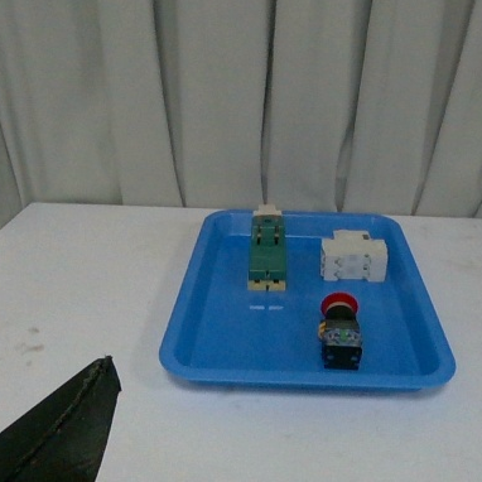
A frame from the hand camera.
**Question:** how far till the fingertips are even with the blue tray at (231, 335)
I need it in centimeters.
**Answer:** 32.5

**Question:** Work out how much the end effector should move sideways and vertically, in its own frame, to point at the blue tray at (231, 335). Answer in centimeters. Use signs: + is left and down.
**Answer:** [4.6, 25.4]

